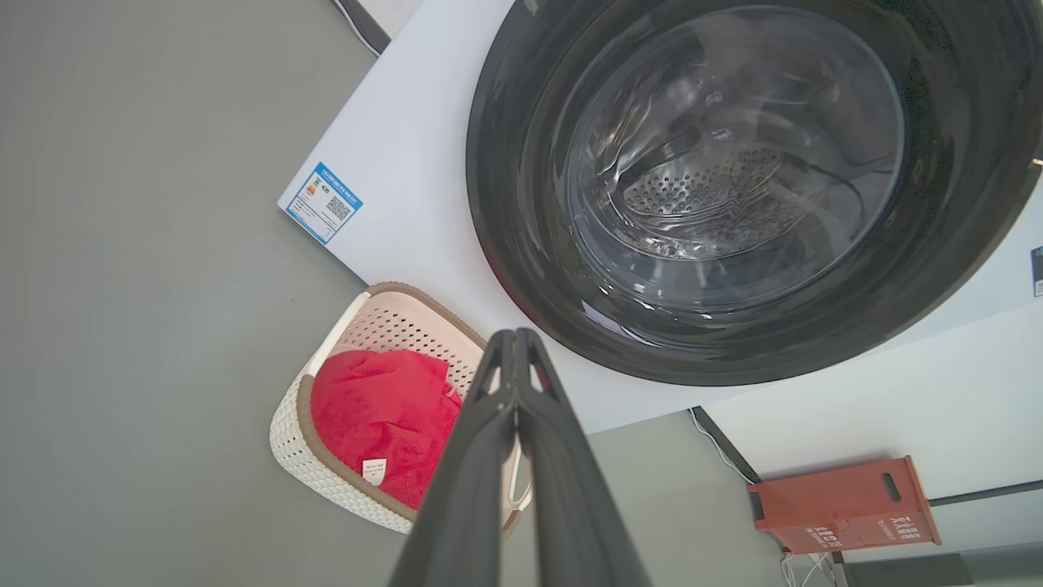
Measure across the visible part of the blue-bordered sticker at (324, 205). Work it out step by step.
Real size ≈ 7.3 cm
Endpoints: (302, 186), (344, 223)
Size in the image = √((344 − 302)² + (223 − 186)²) = 56 px
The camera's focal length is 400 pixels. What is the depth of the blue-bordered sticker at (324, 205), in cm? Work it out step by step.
Depth = focal length × real size ÷ size in the image = 400 × 7.3 ÷ 56 = 52.1 cm
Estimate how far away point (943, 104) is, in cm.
29.4
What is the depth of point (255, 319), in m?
0.51
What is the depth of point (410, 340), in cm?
58.0
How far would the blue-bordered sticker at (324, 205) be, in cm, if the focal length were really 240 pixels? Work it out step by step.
Depth = focal length × real size ÷ size in the image = 240 × 7.3 ÷ 56 = 31.3 cm
